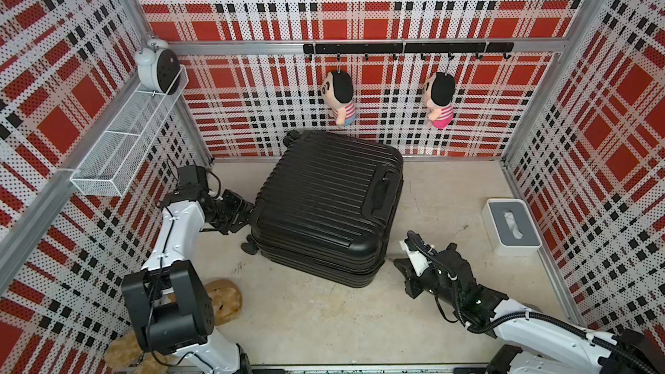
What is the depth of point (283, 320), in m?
0.862
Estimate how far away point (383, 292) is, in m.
0.895
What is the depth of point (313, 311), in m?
0.871
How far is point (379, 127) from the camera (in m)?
1.202
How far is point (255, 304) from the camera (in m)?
0.895
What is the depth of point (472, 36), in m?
0.915
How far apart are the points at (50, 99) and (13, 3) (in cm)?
16.3
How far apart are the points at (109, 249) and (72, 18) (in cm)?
51.4
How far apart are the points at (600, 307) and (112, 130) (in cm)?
128.7
